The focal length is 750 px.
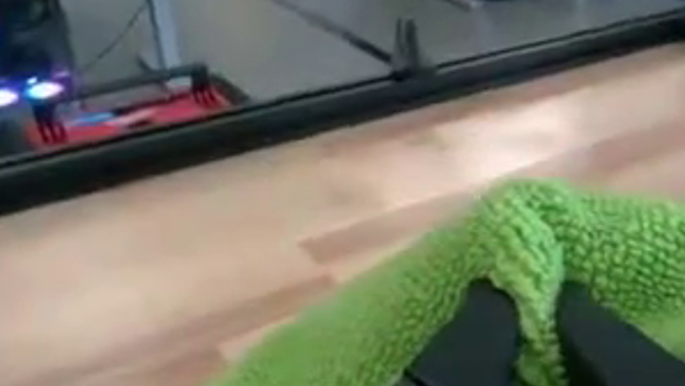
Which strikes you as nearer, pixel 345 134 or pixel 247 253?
pixel 247 253

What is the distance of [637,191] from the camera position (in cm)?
35.0

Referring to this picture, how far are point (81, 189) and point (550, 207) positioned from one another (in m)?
0.33

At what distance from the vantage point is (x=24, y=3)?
2312 mm

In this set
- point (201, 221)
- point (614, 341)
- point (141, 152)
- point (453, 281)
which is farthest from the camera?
point (141, 152)

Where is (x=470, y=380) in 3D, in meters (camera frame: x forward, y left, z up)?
(0.072, -0.013, -0.018)

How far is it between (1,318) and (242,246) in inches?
3.69

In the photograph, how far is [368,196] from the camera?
14.39 inches

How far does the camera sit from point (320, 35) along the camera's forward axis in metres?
3.25

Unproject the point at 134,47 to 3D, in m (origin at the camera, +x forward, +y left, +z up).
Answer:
(3.095, 0.799, 0.574)

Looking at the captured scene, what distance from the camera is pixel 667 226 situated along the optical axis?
0.332ft

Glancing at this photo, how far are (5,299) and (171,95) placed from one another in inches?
56.04

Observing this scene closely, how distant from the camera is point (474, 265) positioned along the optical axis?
99 millimetres

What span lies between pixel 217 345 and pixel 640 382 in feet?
0.74

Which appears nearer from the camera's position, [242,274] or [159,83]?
[242,274]

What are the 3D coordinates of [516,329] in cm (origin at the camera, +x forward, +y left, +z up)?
(8.6, -2.0, -1.6)

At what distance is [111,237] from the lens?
352 millimetres

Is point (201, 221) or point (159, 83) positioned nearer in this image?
point (201, 221)

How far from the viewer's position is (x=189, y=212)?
364 mm

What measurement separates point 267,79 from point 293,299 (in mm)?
2561

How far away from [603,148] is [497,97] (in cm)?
9.0

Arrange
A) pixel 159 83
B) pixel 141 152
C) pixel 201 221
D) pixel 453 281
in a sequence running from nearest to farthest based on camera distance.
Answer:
pixel 453 281, pixel 201 221, pixel 141 152, pixel 159 83

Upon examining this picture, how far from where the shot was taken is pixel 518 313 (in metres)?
0.09
